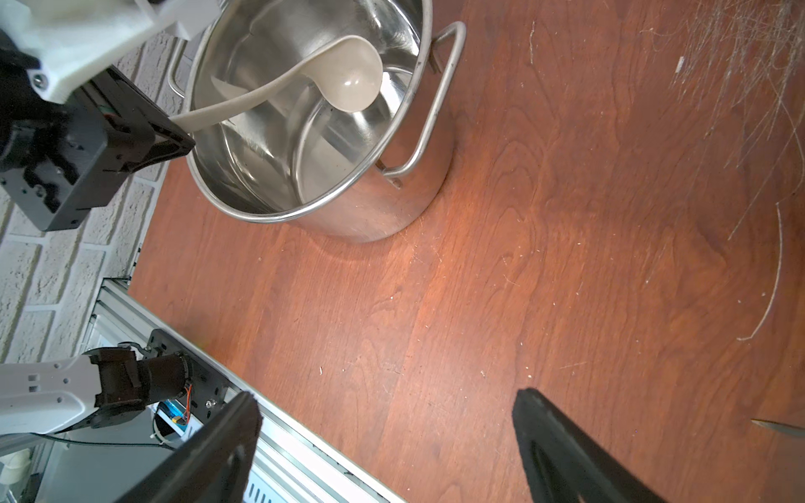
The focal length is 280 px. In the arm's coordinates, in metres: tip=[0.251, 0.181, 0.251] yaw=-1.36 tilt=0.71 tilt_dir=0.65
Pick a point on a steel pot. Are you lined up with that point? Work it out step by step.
Steel pot: at (308, 164)
Where the gripper would land, going straight down: (465, 332)
Gap right in the picture: about -0.220 m
Gap up in the picture: about 0.218 m
Picture right, in the arm's axes = (cos(yaw), sin(yaw)) = (cos(-1.36), sin(-1.36)) = (0.209, -0.978)
Picture up, in the arm's axes = (-sin(yaw), cos(yaw)) = (0.978, 0.209)
Move = gap right * picture right + gap up * picture up = -0.220 * (0.209, -0.978) + 0.218 * (0.978, 0.209) = (0.167, 0.261) m
Target = tip + move = (0.251, 0.181) + (0.167, 0.261) = (0.418, 0.442) m
Distance to move = sqrt(0.167^2 + 0.261^2) = 0.310 m
Lined up (within 0.02 m)? 0.310 >= 0.02, so no
